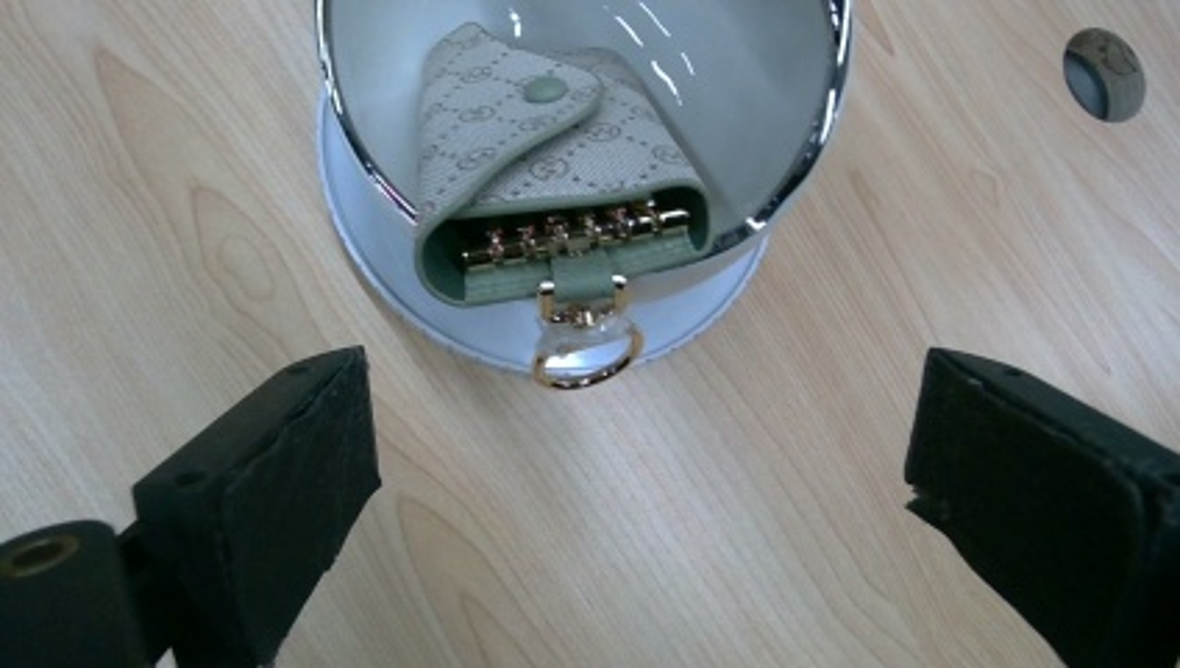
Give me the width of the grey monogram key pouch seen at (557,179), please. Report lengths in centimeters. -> 5.7 centimeters.
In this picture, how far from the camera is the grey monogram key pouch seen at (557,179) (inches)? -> 5.0 inches.
